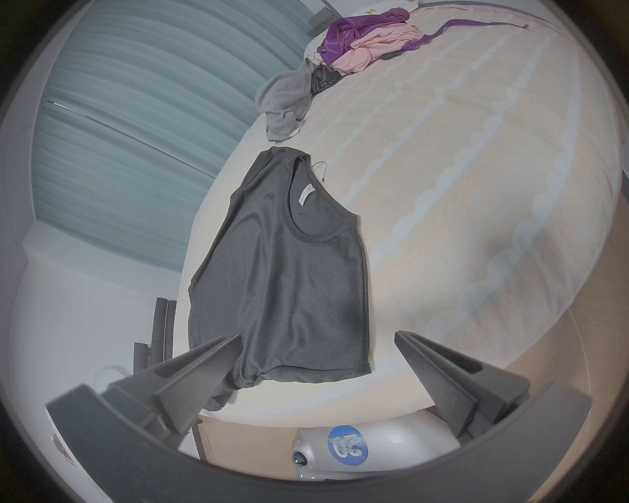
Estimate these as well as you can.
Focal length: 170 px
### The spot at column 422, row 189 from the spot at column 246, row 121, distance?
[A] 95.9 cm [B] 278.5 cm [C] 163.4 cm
[C]

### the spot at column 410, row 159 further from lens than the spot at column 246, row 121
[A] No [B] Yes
[A]

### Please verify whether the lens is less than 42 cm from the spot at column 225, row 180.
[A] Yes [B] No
[B]

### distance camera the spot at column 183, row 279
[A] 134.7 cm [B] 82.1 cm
[B]

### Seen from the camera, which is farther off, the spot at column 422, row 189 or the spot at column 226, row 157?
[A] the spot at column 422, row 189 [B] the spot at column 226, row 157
[B]

